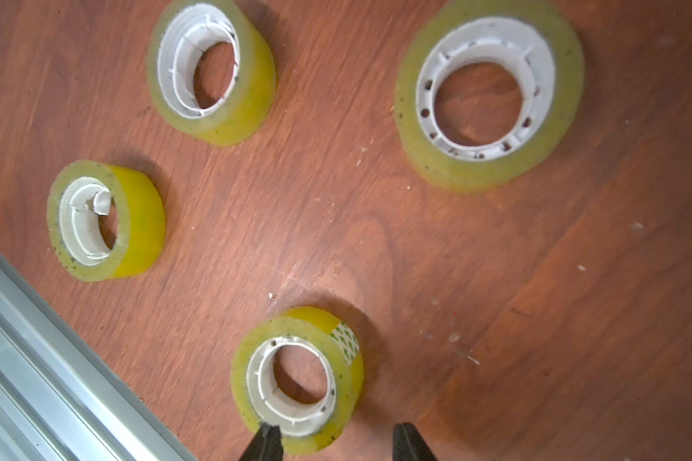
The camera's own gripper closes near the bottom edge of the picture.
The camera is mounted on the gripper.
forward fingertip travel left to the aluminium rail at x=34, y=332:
7.4 cm.
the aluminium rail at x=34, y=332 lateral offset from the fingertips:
Left by 17.2 cm.
